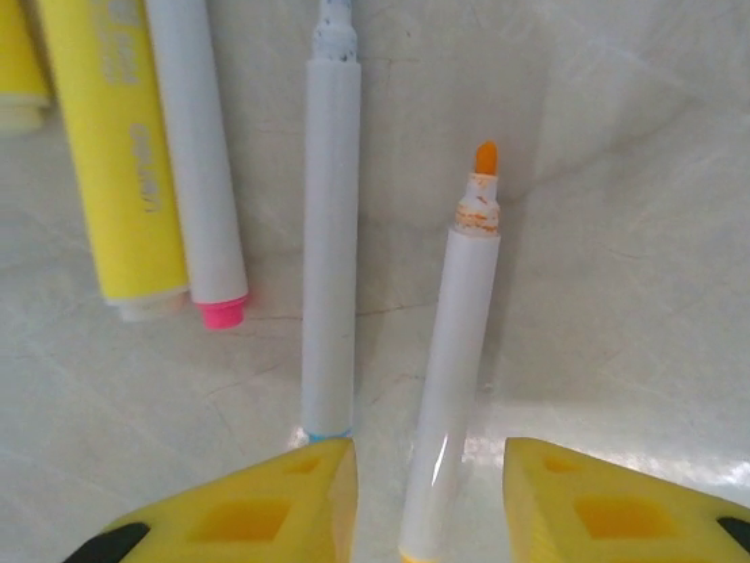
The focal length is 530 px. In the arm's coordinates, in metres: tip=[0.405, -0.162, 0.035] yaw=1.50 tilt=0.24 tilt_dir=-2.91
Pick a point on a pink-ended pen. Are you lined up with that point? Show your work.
Pink-ended pen: at (191, 130)
Going straight down, the gripper lands at: (433, 435)
Gap right in the image ≈ -0.040 m
Gap up in the image ≈ 0.058 m
Image right, in the arm's axes = (cos(yaw), sin(yaw)) = (cos(1.50), sin(1.50)) = (0.071, 0.997)
Image up, in the arm's axes = (-sin(yaw), cos(yaw)) = (-0.997, 0.071)
Move = gap right * image right + gap up * image up = -0.040 * (0.071, 0.997) + 0.058 * (-0.997, 0.071) = (-0.061, -0.036) m
Goal = tip + move = (0.405, -0.162) + (-0.061, -0.036) = (0.344, -0.198) m
Length of the move = sqrt((-0.061)^2 + (-0.036)^2) = 0.071 m
Lined up (within 0.02 m)? 0.071 >= 0.02, so no
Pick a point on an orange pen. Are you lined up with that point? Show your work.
Orange pen: at (454, 345)
Going straight down, the gripper lands at: (433, 435)
Gap right in the image ≈ 0.004 m
Gap up in the image ≈ 0.019 m
Image right, in the arm's axes = (cos(yaw), sin(yaw)) = (cos(1.50), sin(1.50)) = (0.071, 0.997)
Image up, in the arm's axes = (-sin(yaw), cos(yaw)) = (-0.997, 0.071)
Move = gap right * image right + gap up * image up = 0.004 * (0.071, 0.997) + 0.019 * (-0.997, 0.071) = (-0.019, 0.005) m
Goal = tip + move = (0.405, -0.162) + (-0.019, 0.005) = (0.386, -0.157) m
Length of the move = sqrt((-0.019)^2 + 0.005^2) = 0.01965 m
Lined up (within 0.02 m)? 0.01965 < 0.02, so yes
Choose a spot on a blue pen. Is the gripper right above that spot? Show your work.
Blue pen: at (331, 237)
Going straight down, the gripper lands at: (433, 435)
Gap right in the image ≈ -0.018 m
Gap up in the image ≈ 0.039 m
Image right, in the arm's axes = (cos(yaw), sin(yaw)) = (cos(1.50), sin(1.50)) = (0.071, 0.997)
Image up, in the arm's axes = (-sin(yaw), cos(yaw)) = (-0.997, 0.071)
Move = gap right * image right + gap up * image up = -0.018 * (0.071, 0.997) + 0.039 * (-0.997, 0.071) = (-0.040, -0.015) m
Goal = tip + move = (0.405, -0.162) + (-0.040, -0.015) = (0.365, -0.177) m
Length of the move = sqrt((-0.040)^2 + (-0.015)^2) = 0.043 m
Lined up (within 0.02 m)? 0.043 >= 0.02, so no
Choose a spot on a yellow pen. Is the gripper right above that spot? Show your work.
Yellow pen: at (106, 130)
Going straight down, the gripper lands at: (433, 435)
Gap right in the image ≈ -0.052 m
Gap up in the image ≈ 0.058 m
Image right, in the arm's axes = (cos(yaw), sin(yaw)) = (cos(1.50), sin(1.50)) = (0.071, 0.997)
Image up, in the arm's axes = (-sin(yaw), cos(yaw)) = (-0.997, 0.071)
Move = gap right * image right + gap up * image up = -0.052 * (0.071, 0.997) + 0.058 * (-0.997, 0.071) = (-0.062, -0.048) m
Goal = tip + move = (0.405, -0.162) + (-0.062, -0.048) = (0.343, -0.210) m
Length of the move = sqrt((-0.062)^2 + (-0.048)^2) = 0.078 m
Lined up (within 0.02 m)? 0.078 >= 0.02, so no
